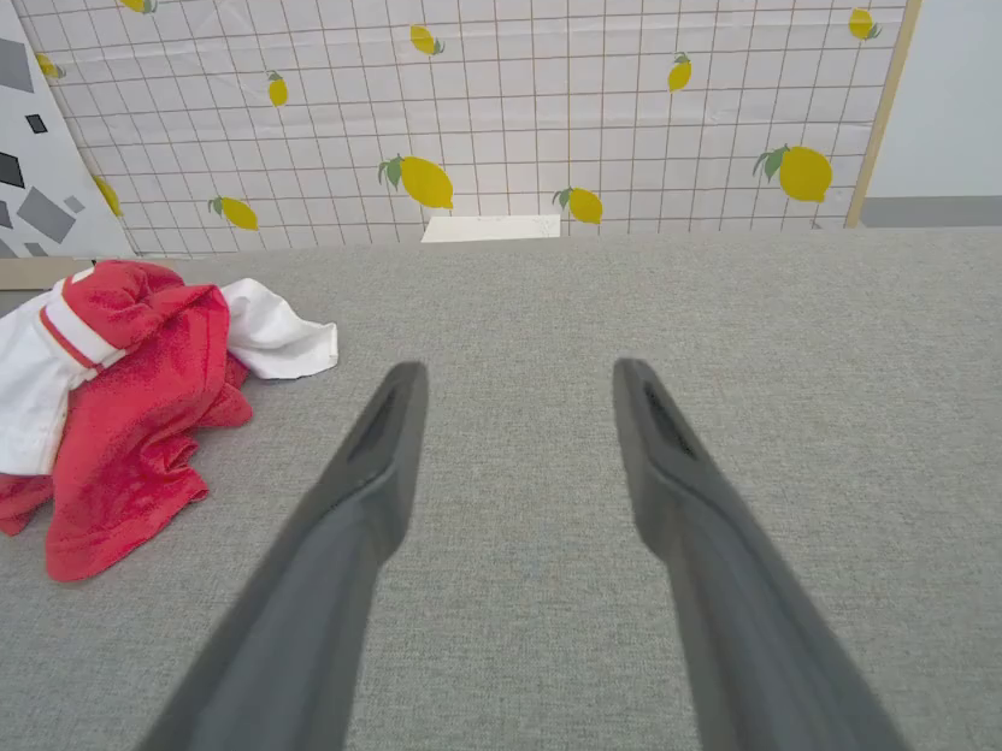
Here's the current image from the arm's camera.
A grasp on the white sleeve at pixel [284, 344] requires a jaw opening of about 4.1 centimeters.
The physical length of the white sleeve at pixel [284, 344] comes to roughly 5.8 centimeters.
